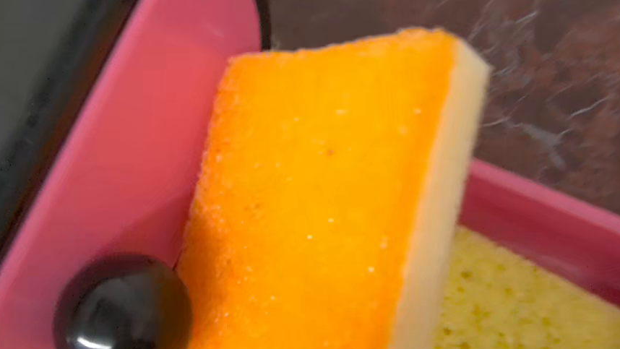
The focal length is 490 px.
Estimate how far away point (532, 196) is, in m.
0.168
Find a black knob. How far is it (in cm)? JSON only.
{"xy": [123, 321], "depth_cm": 10.5}
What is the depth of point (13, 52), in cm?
10.7
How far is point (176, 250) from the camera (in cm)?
14.1
